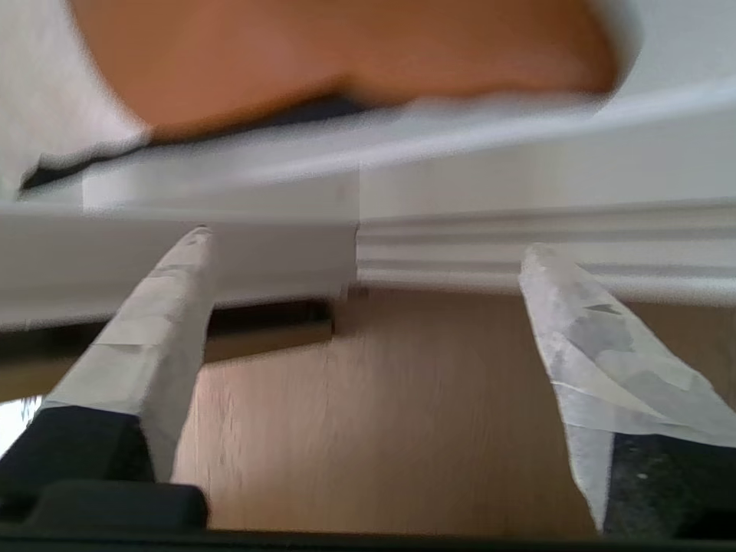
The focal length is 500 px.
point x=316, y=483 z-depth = 41 in.
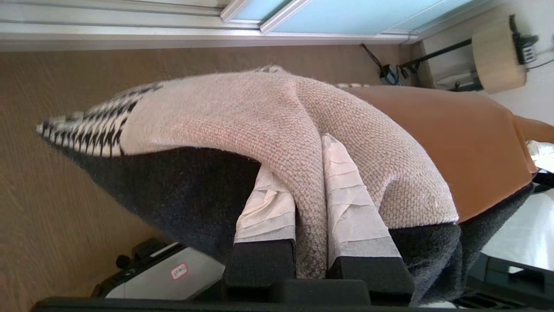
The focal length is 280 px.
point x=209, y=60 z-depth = 36 in.
